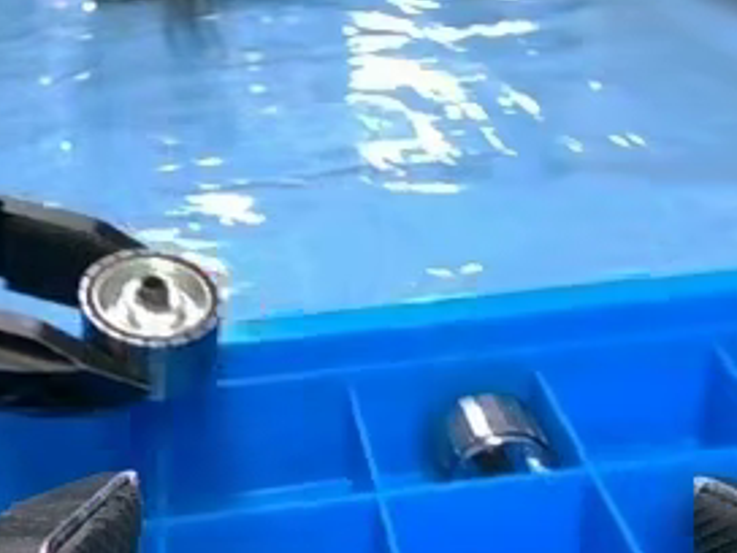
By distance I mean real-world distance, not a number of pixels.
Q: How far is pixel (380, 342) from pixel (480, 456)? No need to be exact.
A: Roughly 0.04 m.
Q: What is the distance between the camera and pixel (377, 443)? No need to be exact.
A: Pixel (377, 443) sits about 0.30 m away.
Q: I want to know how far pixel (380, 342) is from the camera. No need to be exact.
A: 0.29 m or so.
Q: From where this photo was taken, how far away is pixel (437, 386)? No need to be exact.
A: About 0.29 m.
